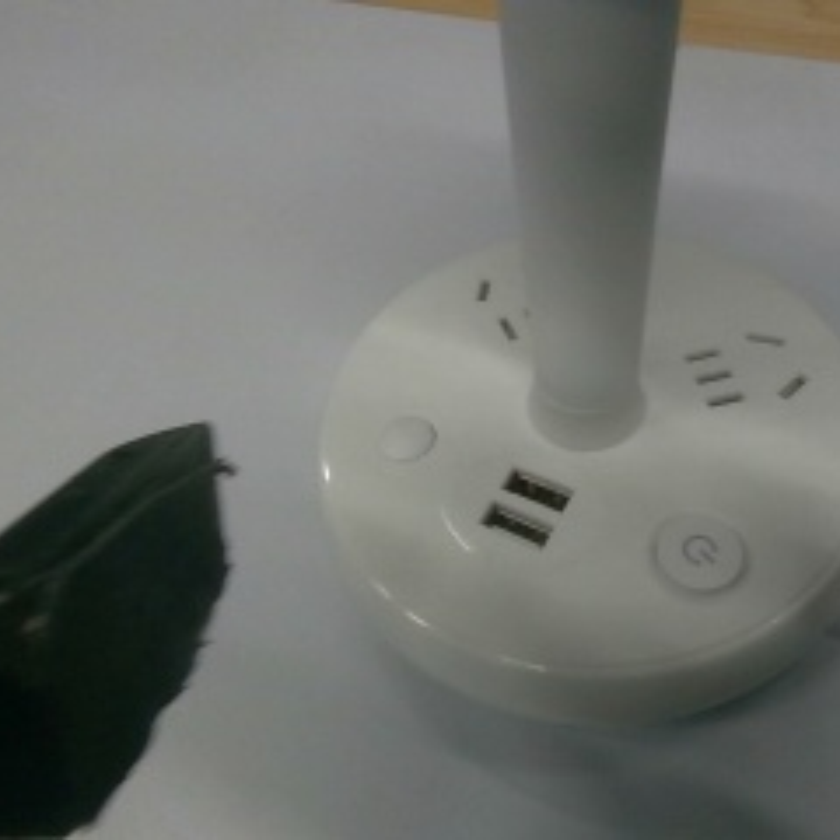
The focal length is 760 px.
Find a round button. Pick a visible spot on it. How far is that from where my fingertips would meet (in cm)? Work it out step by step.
Where the fingertips would meet: at (541, 463), depth ~ 11.2 cm
Round button: at (698, 544), depth ~ 13.8 cm
Ahead = object depth - fingertip depth = 13.8 - 11.2 = 2.6 cm
Right of the fingertips ~ 3.0 cm
Down from the fingertips ~ 1.6 cm
Total distance = sqrt(ahead**2 + right**2 + down**2) = sqrt(2.6**2 + 3.0**2 + 1.6**2) = 4.3 cm
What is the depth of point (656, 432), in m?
0.155
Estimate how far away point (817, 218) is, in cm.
23.0
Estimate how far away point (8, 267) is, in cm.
25.5
